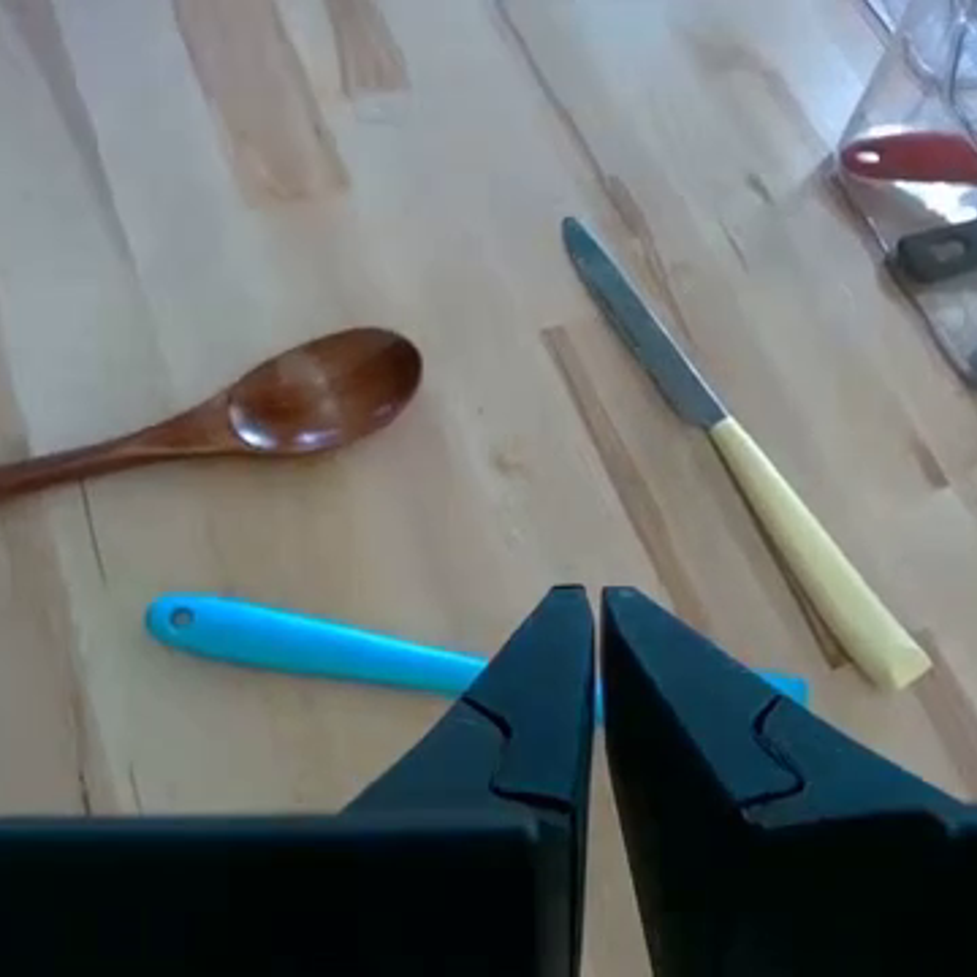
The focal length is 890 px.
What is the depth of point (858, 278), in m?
0.38
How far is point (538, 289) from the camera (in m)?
0.34
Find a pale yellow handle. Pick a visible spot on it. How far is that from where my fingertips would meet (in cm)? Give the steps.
Where the fingertips would meet: pixel (614, 632), depth ≈ 10.9 cm
Pale yellow handle: pixel (877, 641), depth ≈ 29.4 cm
Ahead = object depth − fingertip depth = 29.4 − 10.9 = 18.5 cm
Right of the fingertips ≈ 10.6 cm
Down from the fingertips ≈ 3.5 cm
Distance = √(ahead² + right² + down²) = √(18.5² + 10.6² + 3.5²) = 21.6 cm
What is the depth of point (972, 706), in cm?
30.3
